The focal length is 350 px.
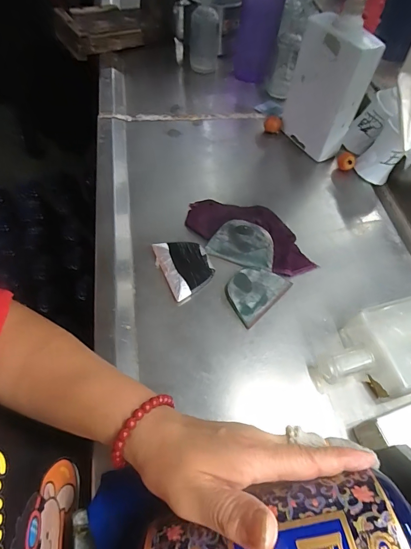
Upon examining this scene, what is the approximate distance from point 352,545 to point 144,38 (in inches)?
33.76

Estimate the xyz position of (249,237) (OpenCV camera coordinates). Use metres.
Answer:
(0.056, -0.046, 0.441)

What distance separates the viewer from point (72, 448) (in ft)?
1.052

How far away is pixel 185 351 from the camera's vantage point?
0.374 m

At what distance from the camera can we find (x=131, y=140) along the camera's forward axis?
62.4 centimetres

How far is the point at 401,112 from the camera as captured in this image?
0.348 meters

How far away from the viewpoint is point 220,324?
15.64 inches

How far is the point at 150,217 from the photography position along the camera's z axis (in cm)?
73.3

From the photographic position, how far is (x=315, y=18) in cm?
47.0

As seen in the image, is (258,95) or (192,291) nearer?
(192,291)

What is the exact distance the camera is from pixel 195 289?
41.4 cm

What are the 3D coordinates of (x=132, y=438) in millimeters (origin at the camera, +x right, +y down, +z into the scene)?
(-50, 112, 239)

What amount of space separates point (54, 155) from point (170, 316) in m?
1.103

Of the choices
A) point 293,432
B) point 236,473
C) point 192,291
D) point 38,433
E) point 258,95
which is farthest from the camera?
point 258,95

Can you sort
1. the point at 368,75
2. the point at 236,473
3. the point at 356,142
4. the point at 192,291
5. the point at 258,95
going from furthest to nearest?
1. the point at 258,95
2. the point at 356,142
3. the point at 368,75
4. the point at 192,291
5. the point at 236,473

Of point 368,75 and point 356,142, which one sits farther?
point 356,142

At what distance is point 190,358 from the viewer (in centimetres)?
36.9

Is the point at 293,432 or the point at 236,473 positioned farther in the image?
the point at 293,432

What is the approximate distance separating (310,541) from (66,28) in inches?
31.93

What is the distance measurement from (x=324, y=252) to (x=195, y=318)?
0.205 metres

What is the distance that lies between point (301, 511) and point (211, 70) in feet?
2.391

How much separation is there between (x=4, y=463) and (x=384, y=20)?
89.9 cm

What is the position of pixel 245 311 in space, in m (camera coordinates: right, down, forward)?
(0.046, 0.043, 0.403)
